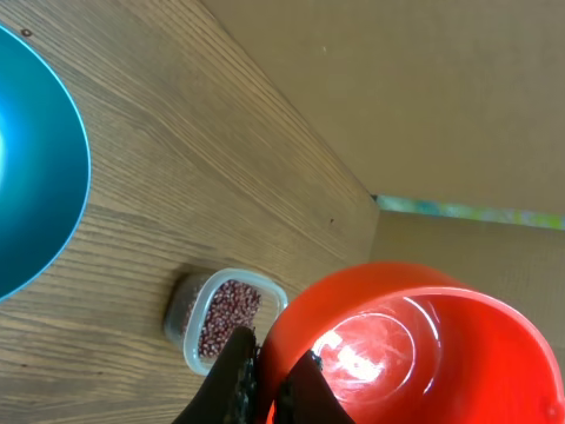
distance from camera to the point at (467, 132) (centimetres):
53.1
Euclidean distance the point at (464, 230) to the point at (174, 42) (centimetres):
70.1
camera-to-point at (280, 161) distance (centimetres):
58.9
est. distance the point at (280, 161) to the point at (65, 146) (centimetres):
36.9
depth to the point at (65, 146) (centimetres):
24.9
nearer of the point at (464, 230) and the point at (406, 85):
point at (406, 85)
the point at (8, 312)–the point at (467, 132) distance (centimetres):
56.5
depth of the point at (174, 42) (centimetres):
41.2
